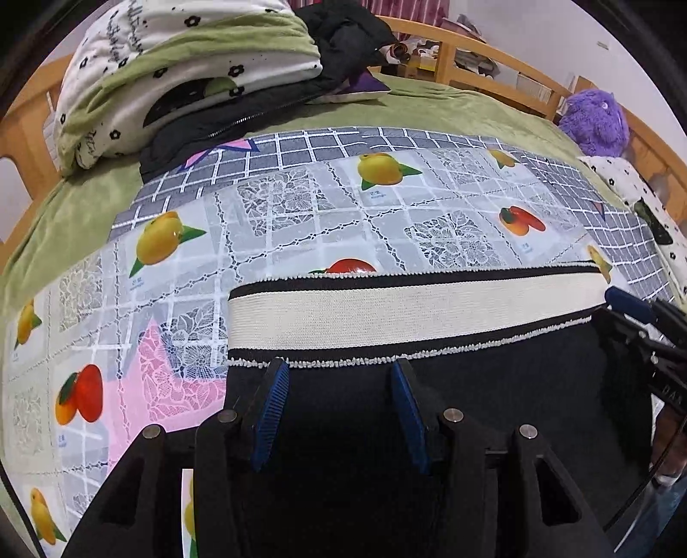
Question: Let me check the distance from the wide cream waistband at (408, 313) to the surface at (483, 205). Tell me briefly. (Use "None" if it's out of view.)
Answer: Somewhere around 223 mm.

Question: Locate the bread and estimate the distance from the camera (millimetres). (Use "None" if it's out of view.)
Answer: None

